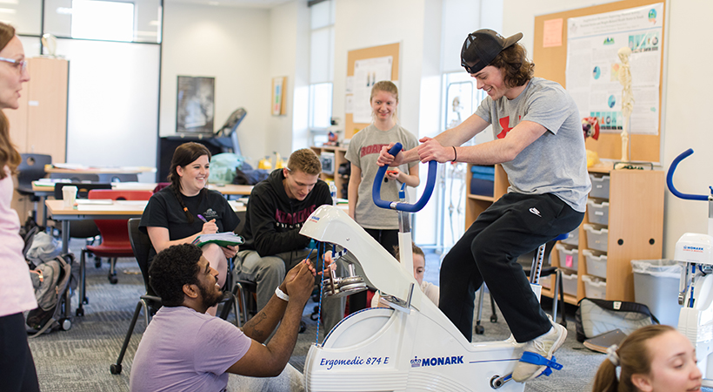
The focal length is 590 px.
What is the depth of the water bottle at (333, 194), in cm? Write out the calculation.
Edges: (331, 181), (335, 205)
Physical size: about 14.3 cm
Size in pixels = sqrt((335 - 331)^2 + (205 - 181)^2) = 24 px
Distance = focal length * physical size / size in pixels = 590 * 14.3 / 24 = 351.5 cm
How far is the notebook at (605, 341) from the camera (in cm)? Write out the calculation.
Edges: (587, 348), (626, 334)
Physical size: about 24.9 cm
Size in pixels = sqrt((626 - 587)^2 + (348 - 334)^2) = 41 px
Distance = focal length * physical size / size in pixels = 590 * 24.9 / 41 = 358.3 cm
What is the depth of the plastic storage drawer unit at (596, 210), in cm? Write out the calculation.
Edges: (603, 201), (603, 224)
Physical size: about 15.8 cm
Size in pixels = 224 - 201 = 23 px
Distance = focal length * physical size / size in pixels = 590 * 15.8 / 23 = 405.3 cm
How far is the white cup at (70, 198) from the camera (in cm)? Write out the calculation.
Edges: (70, 185), (70, 209)
Physical size: about 15.8 cm
Size in pixels = 209 - 185 = 24 px
Distance = focal length * physical size / size in pixels = 590 * 15.8 / 24 = 388.4 cm
